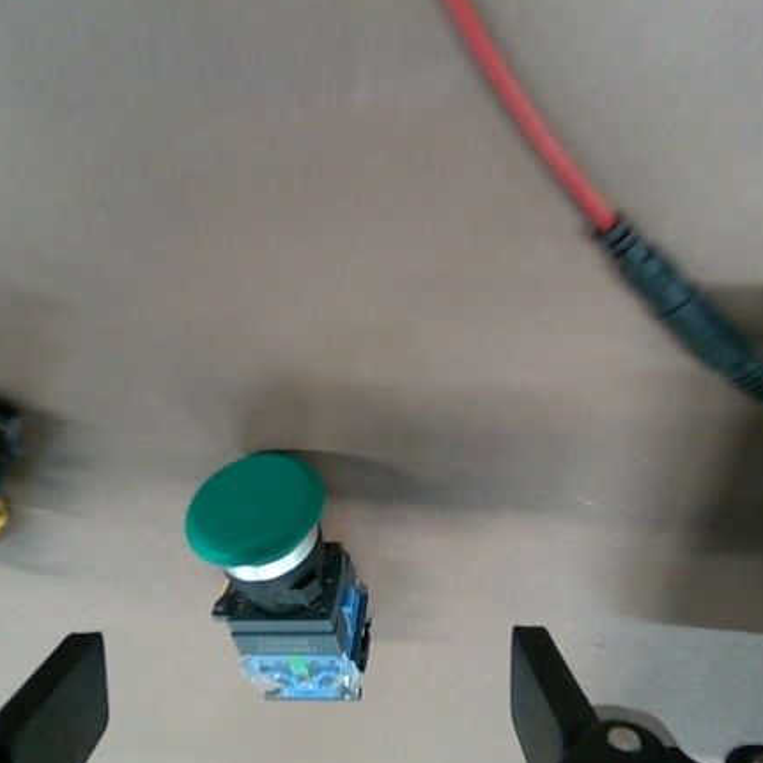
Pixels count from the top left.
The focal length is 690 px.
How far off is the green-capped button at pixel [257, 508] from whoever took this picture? ~0.184 metres
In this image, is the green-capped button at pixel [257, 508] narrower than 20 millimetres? no
